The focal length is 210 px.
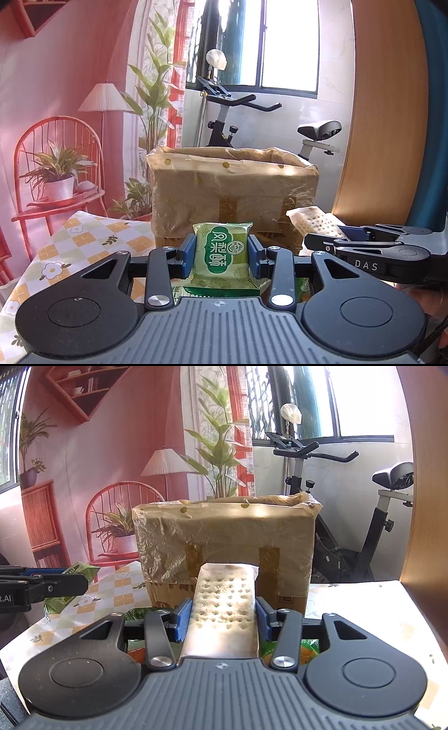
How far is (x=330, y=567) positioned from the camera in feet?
2.84

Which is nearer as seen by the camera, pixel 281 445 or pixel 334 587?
pixel 334 587

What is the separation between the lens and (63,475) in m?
0.69

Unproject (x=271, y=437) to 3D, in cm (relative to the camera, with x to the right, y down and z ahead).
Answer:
(30.5, -69.2, 111.0)

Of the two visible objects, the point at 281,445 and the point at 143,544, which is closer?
the point at 143,544

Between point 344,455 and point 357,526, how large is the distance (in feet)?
1.46

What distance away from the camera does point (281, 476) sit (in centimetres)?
155.3

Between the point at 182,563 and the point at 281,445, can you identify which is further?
the point at 281,445

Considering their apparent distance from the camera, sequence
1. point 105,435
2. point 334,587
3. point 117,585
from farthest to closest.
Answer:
point 105,435 > point 117,585 > point 334,587

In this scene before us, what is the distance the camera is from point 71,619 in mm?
394

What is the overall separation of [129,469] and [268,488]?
106.8 centimetres

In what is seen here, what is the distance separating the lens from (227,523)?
273 mm

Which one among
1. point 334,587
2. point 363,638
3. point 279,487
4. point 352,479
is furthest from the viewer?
point 279,487

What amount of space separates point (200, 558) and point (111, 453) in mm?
784

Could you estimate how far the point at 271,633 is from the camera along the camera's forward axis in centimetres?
9.4

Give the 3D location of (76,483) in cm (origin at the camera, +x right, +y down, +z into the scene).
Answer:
(-64.6, -30.1, 72.9)

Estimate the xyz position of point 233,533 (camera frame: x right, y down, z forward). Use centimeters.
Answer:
(1.6, -2.3, 27.7)

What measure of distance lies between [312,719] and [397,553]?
123.1 cm

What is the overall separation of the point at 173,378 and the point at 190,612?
1.12 meters

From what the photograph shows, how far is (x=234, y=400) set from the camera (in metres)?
0.92

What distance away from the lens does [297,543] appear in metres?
0.25

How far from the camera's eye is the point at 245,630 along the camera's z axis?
11.3 cm

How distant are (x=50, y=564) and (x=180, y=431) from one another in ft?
2.95
